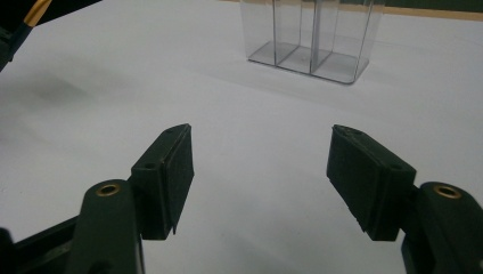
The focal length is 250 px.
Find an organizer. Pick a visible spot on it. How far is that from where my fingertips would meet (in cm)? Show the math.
Where the fingertips would meet: pixel (260, 151), depth ≈ 11.2 cm
Organizer: pixel (311, 37), depth ≈ 22.7 cm
Ahead = object depth - fingertip depth = 22.7 - 11.2 = 11.5 cm
Right of the fingertips ≈ 5.6 cm
Down from the fingertips ≈ -9.8 cm
Distance = √(ahead² + right² + down²) = √(11.5² + 5.6² + (-9.8)²) = 16.1 cm
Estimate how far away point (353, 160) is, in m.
0.086
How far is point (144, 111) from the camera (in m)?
0.249
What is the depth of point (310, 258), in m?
0.134
